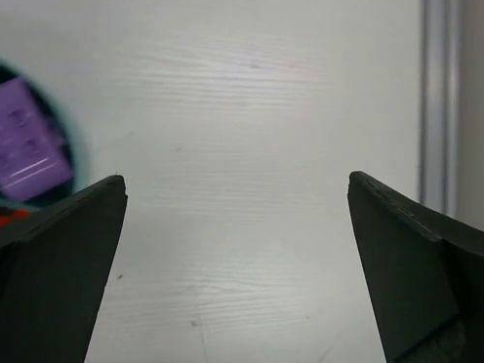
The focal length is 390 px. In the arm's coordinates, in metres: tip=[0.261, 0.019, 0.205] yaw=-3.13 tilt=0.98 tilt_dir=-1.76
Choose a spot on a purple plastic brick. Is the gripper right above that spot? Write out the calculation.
Purple plastic brick: at (6, 126)
Spot straight below the gripper: (185, 172)
Gap right in the picture ~ -0.102 m
Gap up in the picture ~ 0.027 m
Picture right, in the arm's axes = (cos(yaw), sin(yaw)) = (cos(-3.13), sin(-3.13)) = (-1.000, -0.012)
Picture up, in the arm's axes = (-sin(yaw), cos(yaw)) = (0.012, -1.000)
Move = gap right * picture right + gap up * picture up = -0.102 * (-1.000, -0.012) + 0.027 * (0.012, -1.000) = (0.102, -0.026) m
Goal = tip + move = (0.261, 0.019) + (0.102, -0.026) = (0.363, -0.007) m
Distance to move = sqrt(0.102**2 + (-0.026)**2) = 0.105 m
Lined up (within 0.02 m)? 0.105 >= 0.02, so no
